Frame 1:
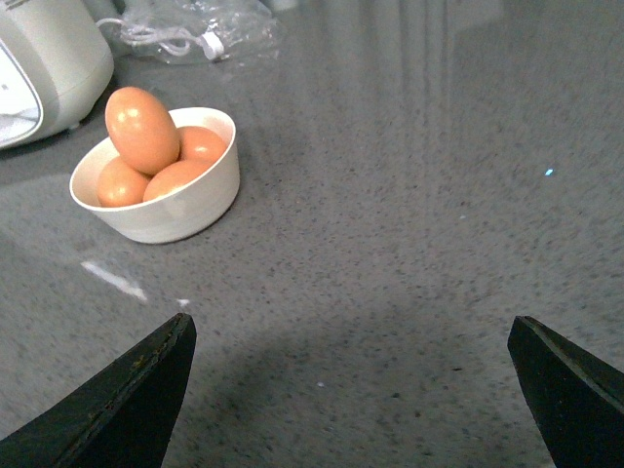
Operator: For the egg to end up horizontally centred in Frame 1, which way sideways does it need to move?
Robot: right
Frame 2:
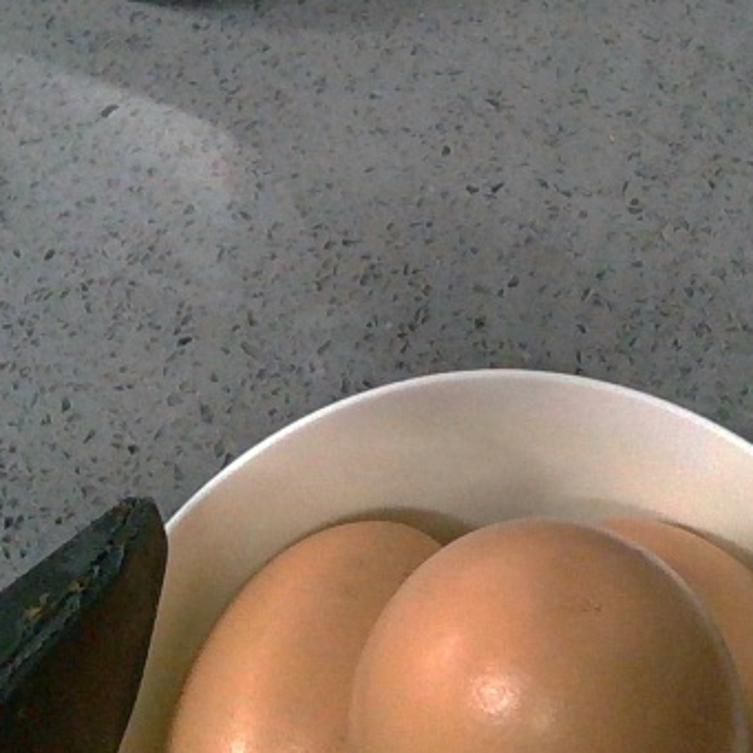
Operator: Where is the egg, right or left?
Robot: right
